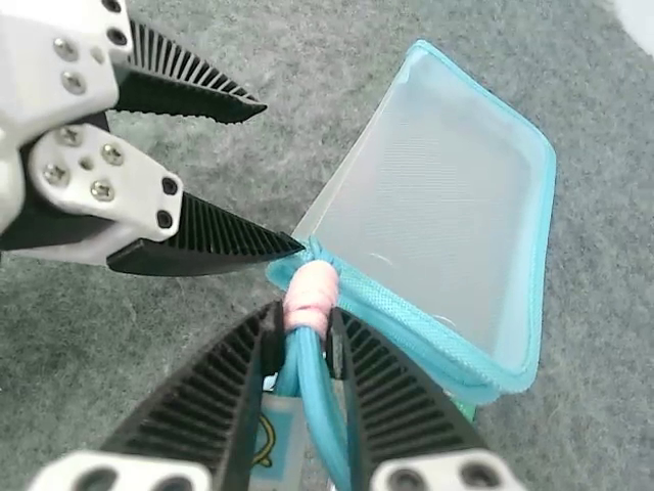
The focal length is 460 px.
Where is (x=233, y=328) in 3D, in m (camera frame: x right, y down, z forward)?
(-0.026, 0.021, 0.115)

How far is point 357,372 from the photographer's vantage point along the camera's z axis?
0.10 meters

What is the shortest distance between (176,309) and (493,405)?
195 millimetres

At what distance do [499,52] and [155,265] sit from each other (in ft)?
1.07

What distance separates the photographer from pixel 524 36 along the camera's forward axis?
1.213 ft

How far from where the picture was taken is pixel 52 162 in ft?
0.33

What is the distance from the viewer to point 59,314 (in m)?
0.24

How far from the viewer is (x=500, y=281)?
0.29m

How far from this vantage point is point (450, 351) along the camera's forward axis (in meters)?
0.20

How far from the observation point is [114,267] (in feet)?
0.45

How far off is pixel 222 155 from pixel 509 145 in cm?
20.2

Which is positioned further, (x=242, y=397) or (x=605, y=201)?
(x=605, y=201)

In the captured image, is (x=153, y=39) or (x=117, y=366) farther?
(x=117, y=366)

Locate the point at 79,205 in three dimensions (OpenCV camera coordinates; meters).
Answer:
(-0.059, -0.009, 0.106)

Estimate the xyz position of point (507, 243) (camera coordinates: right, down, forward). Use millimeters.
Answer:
(112, -1, 304)

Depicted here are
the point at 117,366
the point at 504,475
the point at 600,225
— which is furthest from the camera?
the point at 600,225

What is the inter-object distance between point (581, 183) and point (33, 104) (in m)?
0.35

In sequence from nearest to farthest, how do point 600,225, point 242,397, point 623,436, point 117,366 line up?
point 242,397
point 117,366
point 623,436
point 600,225

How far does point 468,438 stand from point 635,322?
0.30 m

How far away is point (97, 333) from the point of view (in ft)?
0.80

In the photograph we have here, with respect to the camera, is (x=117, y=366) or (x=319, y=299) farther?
(x=117, y=366)

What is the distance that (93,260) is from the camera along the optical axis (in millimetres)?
139

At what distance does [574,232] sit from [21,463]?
0.36 meters
